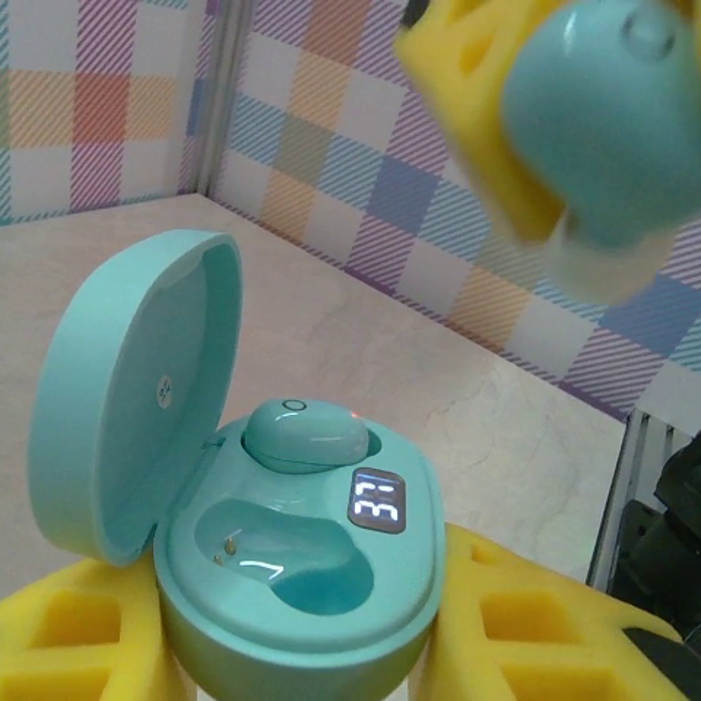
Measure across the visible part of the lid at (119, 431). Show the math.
Real size ≈ 4.4 cm
Edge pixels: (83, 553), (180, 231)
Apparent size = √((180 − 83)² + (553 − 231)²) = 336 px
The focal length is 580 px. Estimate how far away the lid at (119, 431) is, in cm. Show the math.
Distance from the camera = focal length × real size ÷ apparent size = 580 × 4.4 ÷ 336 = 7.6 cm
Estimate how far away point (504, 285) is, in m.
0.768
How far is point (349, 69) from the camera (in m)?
0.793
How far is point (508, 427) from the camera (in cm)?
60.9
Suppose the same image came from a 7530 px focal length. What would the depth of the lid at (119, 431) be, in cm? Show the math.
Distance from the camera = focal length × real size ÷ apparent size = 7530 × 4.4 ÷ 336 = 98.6 cm
